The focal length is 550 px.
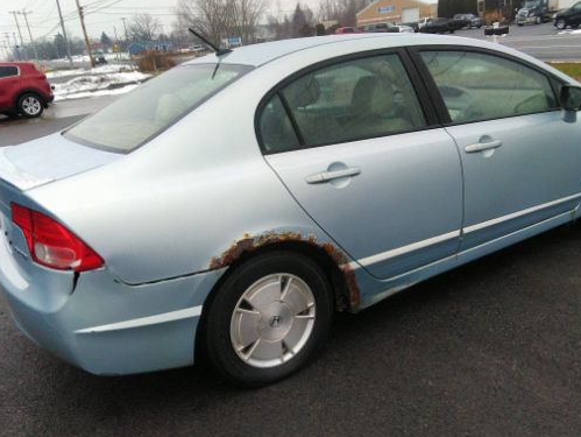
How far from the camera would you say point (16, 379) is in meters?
2.84

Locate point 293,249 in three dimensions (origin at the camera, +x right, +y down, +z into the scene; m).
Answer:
(0.02, 0.14, 2.50)

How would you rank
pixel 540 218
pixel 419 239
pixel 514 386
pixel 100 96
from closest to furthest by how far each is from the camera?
pixel 514 386 < pixel 419 239 < pixel 540 218 < pixel 100 96

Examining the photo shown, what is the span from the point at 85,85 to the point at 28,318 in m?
25.2

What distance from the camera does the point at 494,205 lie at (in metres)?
3.14

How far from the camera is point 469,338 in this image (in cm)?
283

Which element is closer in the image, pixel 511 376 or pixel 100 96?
pixel 511 376

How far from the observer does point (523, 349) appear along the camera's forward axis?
106 inches

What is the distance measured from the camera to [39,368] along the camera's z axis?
2920 millimetres

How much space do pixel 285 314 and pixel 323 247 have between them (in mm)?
351

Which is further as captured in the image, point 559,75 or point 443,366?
point 559,75

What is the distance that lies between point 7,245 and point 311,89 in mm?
1633

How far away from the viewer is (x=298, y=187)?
2456 mm

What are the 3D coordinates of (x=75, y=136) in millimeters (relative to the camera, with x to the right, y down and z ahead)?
(-1136, -431, 2971)

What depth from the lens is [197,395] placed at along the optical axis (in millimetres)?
2581

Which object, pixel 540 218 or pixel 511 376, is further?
pixel 540 218

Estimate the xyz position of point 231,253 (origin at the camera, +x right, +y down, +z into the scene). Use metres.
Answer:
(-0.24, 0.14, 2.29)

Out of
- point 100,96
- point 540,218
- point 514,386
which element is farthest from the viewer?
point 100,96

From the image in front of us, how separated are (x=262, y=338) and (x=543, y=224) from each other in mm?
2078

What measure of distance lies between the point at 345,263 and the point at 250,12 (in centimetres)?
5072

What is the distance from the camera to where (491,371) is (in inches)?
100

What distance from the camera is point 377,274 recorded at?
9.16 feet

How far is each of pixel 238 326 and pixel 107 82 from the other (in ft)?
84.1
